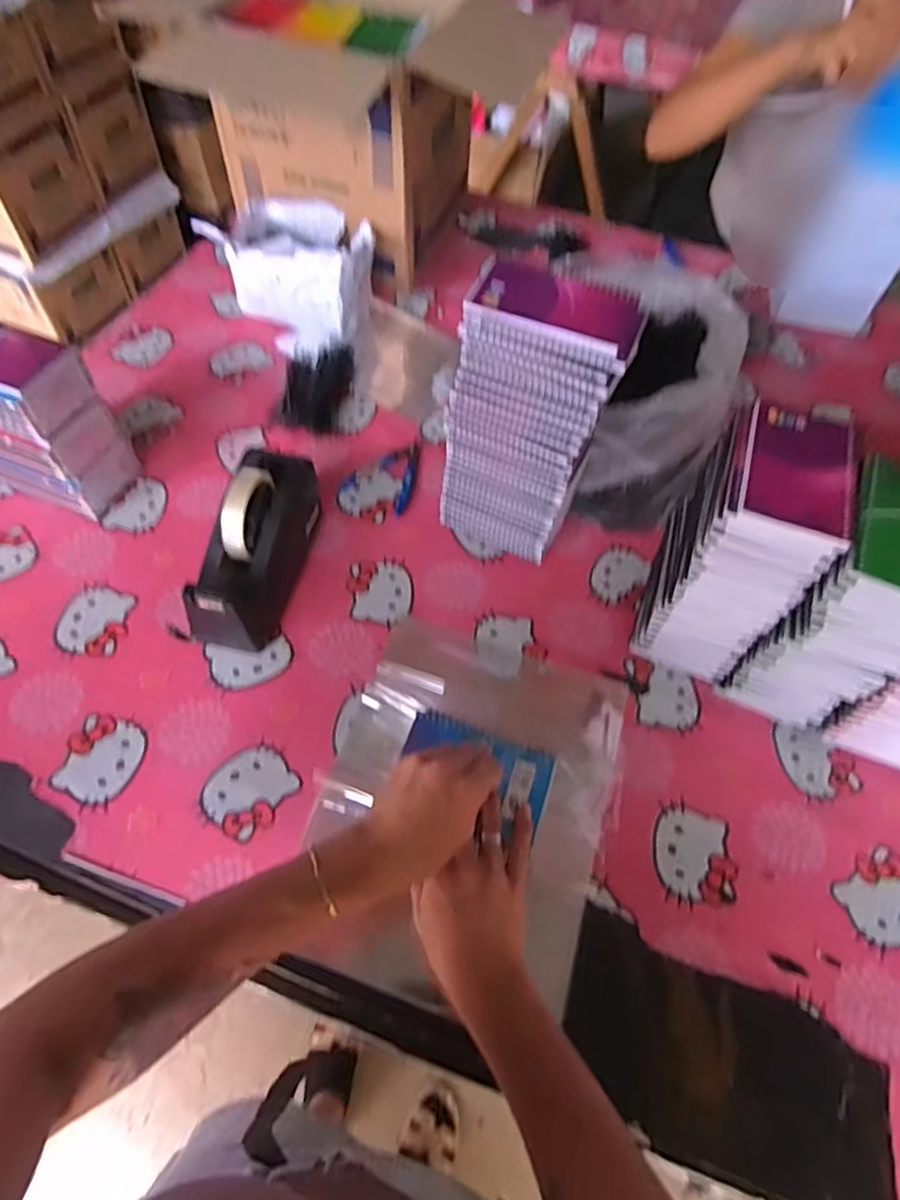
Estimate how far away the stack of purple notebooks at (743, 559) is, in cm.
59.0
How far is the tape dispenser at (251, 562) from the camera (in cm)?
65.1
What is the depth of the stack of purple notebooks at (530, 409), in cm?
64.4
